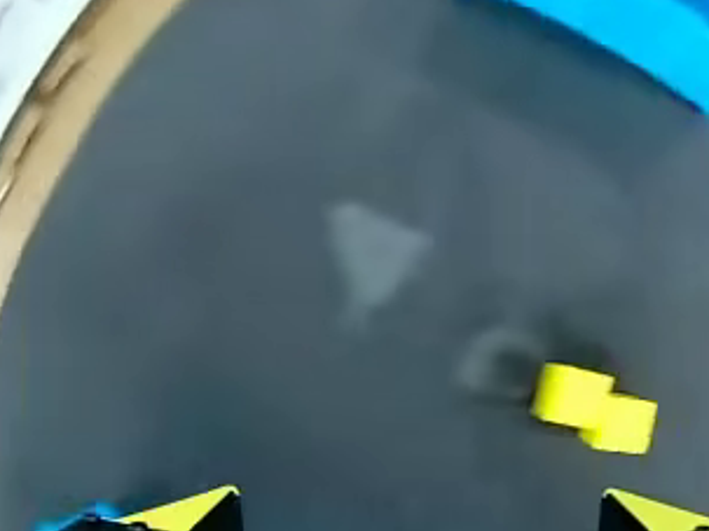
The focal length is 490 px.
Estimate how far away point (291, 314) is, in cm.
29.0
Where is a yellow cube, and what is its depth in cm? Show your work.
Pixel: (569, 394)
Edge pixels: (564, 423), (578, 369)
Span in the image = sqrt((578 - 564)**2 + (423 - 369)**2) = 56 px
True span ~ 3.0 cm
Depth = focal length * true span / span in the image = 490 * 3.0 / 56 = 26.2 cm
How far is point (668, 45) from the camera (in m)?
0.247
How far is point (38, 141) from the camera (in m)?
1.058
